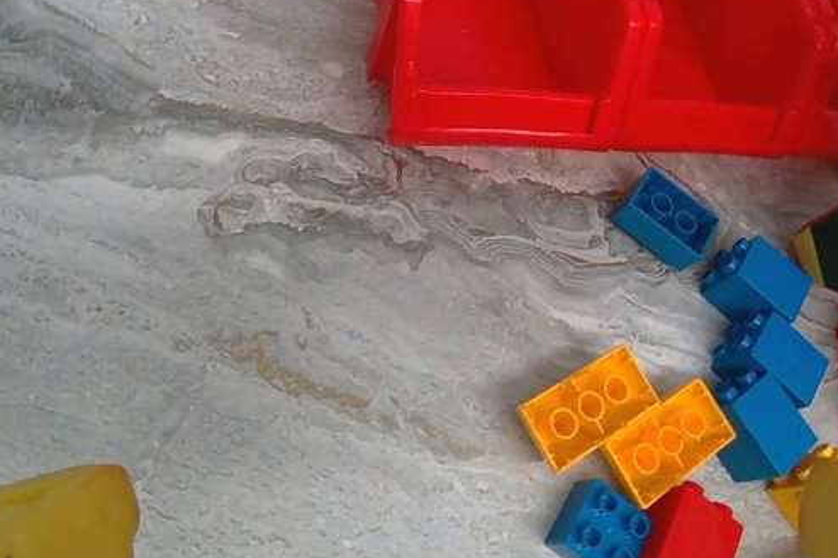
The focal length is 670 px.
Suppose two copies of the studs-up blue brick near (601, 533) slid sideways at the same speed in opposite directions. Which way, right or left, is the one that exits the photo last going?
left
Is it wrong to say that the blue lego near (774, 440) sits left of the studs-up blue brick near (601, 533) from the camera's point of view?
yes
Pushed sideways the short way to the frame's border, which border does the blue lego near (774, 440) hit, left or right?
right
